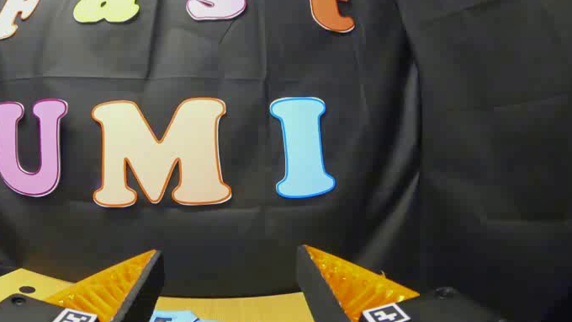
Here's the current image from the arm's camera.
The point at 205,63 sits deeper in the scene than the point at 89,131, by 14.3 cm.
The estimated distance from the point at 156,83 to the point at 299,94 is 41.1 cm.
Between the point at 89,29 and the point at 432,157, the lens is nearest to the point at 89,29.
When the point at 156,83 and the point at 299,94 are compared by camera distance, the farther is the point at 299,94.
